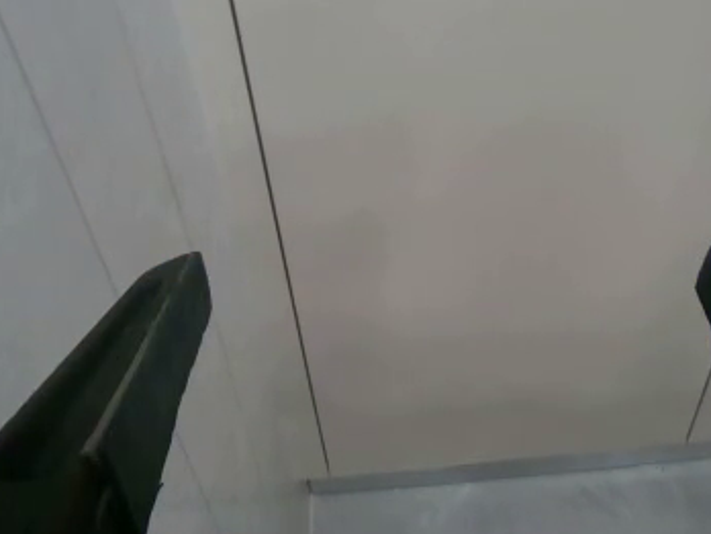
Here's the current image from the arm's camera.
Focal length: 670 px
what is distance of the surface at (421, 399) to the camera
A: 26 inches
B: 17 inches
A
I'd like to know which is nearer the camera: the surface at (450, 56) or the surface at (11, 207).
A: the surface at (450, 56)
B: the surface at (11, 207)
B
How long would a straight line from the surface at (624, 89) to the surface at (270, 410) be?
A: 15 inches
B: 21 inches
A
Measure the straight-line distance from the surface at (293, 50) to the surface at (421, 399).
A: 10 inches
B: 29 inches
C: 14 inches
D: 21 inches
C
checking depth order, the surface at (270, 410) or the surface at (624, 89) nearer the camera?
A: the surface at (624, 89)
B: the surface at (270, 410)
A
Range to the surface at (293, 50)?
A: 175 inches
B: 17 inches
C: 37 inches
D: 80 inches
B
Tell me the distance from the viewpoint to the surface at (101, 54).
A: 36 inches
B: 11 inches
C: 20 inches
B
